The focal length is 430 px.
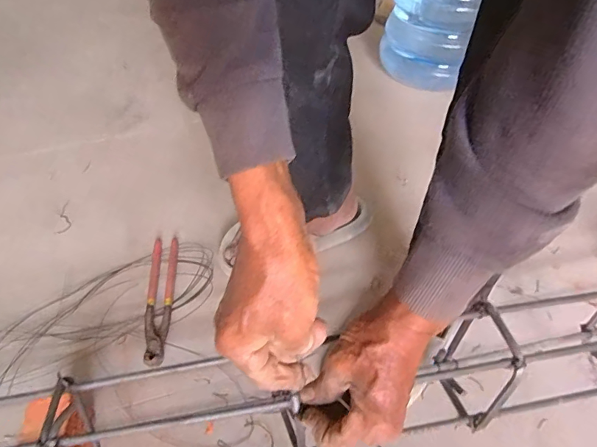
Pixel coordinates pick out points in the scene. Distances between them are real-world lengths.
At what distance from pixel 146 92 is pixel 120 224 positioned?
41.1 centimetres

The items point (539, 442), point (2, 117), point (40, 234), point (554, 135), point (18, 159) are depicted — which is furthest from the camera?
point (2, 117)

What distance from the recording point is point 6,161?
2.729ft

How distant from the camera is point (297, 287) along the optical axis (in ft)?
0.879

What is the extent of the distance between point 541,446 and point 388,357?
0.379 m

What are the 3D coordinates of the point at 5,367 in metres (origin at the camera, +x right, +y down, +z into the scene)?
(-0.396, 0.195, 0.530)

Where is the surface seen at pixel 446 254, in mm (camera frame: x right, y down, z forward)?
(90, 20, 280)

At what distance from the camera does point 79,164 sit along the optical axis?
2.740ft

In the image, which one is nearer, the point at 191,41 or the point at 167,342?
the point at 191,41

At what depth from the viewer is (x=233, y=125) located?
257 mm

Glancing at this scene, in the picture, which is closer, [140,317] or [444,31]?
[140,317]

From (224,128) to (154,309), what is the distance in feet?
1.472

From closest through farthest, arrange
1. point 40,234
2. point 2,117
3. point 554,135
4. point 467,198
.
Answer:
point 554,135 < point 467,198 < point 40,234 < point 2,117

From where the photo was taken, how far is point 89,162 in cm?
84.3

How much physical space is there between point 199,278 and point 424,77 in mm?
731

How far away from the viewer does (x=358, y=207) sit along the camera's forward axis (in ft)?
2.490

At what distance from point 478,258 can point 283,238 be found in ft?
0.389

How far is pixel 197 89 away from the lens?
25.4cm

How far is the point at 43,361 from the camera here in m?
0.552

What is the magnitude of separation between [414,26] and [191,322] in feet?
2.747

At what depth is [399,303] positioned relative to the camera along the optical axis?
31.6 centimetres

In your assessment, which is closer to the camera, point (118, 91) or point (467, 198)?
point (467, 198)

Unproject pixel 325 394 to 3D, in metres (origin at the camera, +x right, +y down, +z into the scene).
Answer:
(0.020, 0.141, 0.355)
